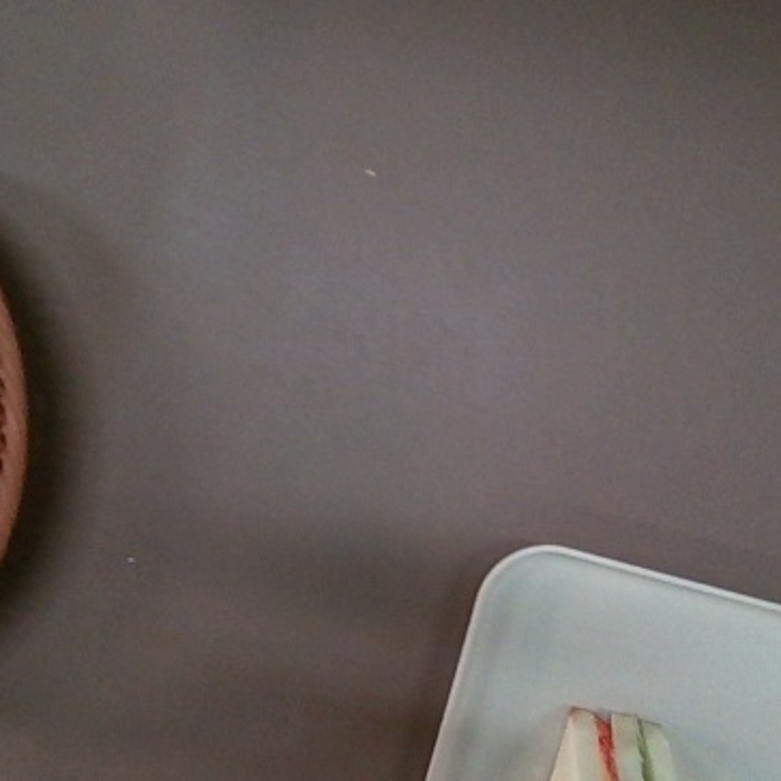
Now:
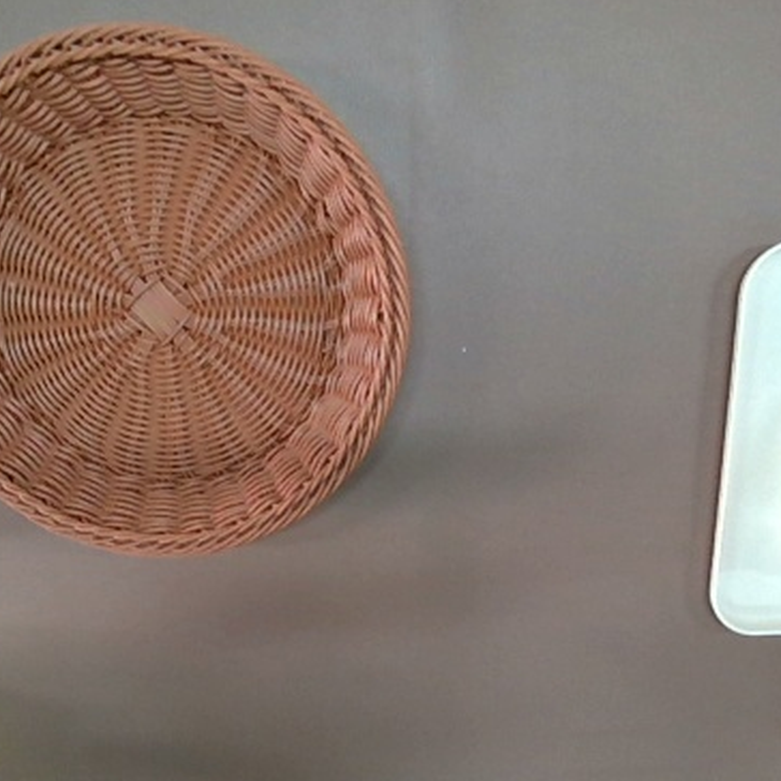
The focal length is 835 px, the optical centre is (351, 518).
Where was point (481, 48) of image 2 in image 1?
[224, 218]
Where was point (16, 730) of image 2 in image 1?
out of view
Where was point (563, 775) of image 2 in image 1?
out of view
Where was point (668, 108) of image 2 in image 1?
[435, 345]
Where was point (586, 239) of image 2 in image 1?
[305, 471]
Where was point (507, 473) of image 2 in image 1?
[151, 726]
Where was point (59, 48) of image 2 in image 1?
out of view
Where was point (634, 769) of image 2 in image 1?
out of view
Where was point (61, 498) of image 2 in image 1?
out of view
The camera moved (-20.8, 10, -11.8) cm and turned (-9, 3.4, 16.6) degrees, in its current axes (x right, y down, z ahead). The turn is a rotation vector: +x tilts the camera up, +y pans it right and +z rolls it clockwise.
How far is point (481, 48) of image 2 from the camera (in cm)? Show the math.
In image 1: (224, 218)
Lens distortion: small
Corrected for the turn = (224, 218) rotated by (9, -3.4, -16.6) degrees = (55, 118)
Shift in x = 55 - 481 = -426 px
Pixels from centre = 55 - 351 = -296 px
Depth = (focal length * move right - pixels from centre * move ahead) / shift = (835 * (-20.8) - (-296) * (-11.8)) / (-426) = (-17368 - 3492.8) / (-426) = -20860.8 / (-426) = 49.0 cm
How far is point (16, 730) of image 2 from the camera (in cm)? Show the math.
In image 1: out of view, so can't triangulate
Depth ≈ 60.2 cm
